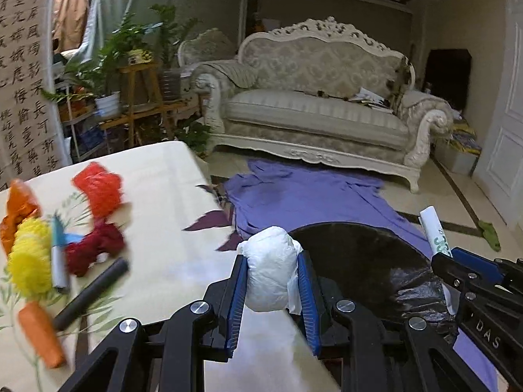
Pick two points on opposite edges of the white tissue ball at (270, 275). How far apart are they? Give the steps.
Physical span ≈ 4.3 cm
Edges: (264, 229), (276, 310)
Span in pixels = √((276 − 264)² + (310 − 229)²) = 82 px
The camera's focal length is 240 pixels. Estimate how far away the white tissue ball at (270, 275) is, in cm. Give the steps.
Distance from the camera = focal length × physical span / span in pixels = 240 × 4.3 / 82 = 12.6 cm
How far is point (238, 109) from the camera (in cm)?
153.9
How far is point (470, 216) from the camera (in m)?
1.344
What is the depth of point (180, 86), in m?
1.281
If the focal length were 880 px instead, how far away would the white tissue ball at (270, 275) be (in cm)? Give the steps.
Distance from the camera = focal length × physical span / span in pixels = 880 × 4.3 / 82 = 46.1 cm
